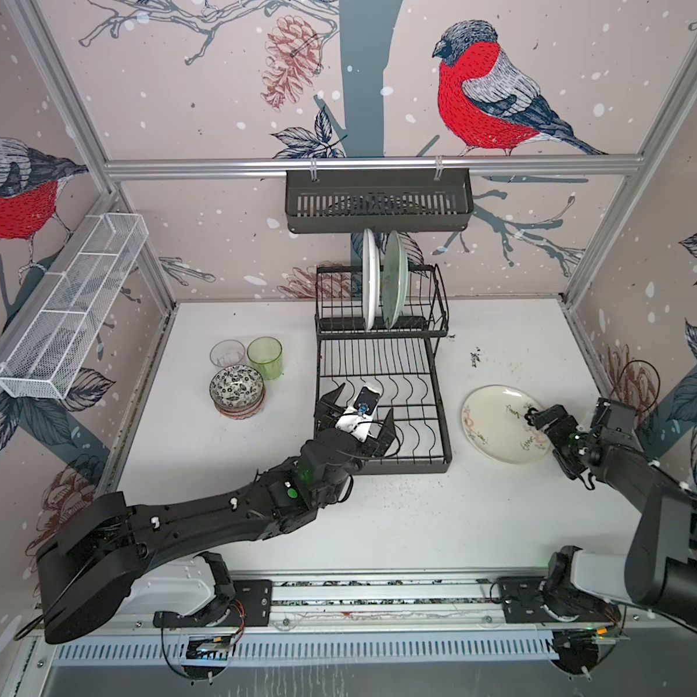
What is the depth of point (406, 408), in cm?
98.2
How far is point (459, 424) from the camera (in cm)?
96.7
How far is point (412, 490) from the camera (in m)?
0.879
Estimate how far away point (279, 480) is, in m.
0.606
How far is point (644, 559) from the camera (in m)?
0.451
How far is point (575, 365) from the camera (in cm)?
109.5
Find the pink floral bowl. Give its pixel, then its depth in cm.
(232, 386), 98.7 cm
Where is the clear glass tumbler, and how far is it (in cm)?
(227, 352), 106.6 cm
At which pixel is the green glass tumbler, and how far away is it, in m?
(265, 352), 1.019 m
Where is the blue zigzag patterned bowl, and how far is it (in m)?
(251, 415), 0.945 m
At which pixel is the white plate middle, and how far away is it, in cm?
(370, 259), 75.7 cm
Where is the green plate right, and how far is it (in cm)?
(395, 279), 77.4 cm
